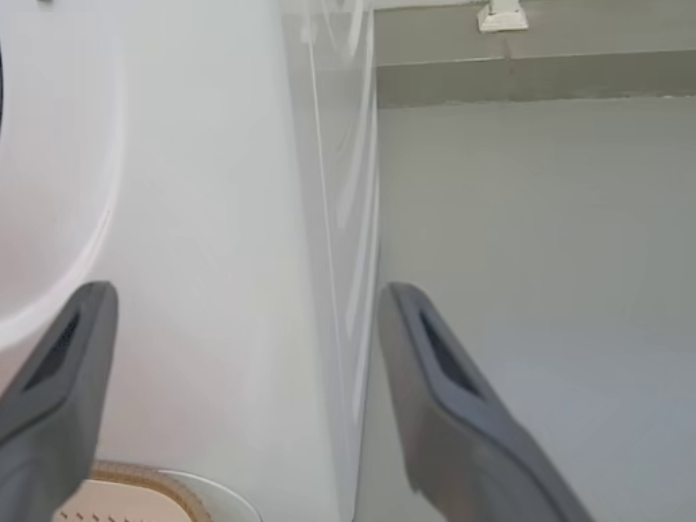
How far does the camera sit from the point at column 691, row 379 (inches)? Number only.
27.0

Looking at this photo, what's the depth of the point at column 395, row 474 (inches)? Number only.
23.8

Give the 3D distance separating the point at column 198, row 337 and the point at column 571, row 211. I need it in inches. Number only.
26.2

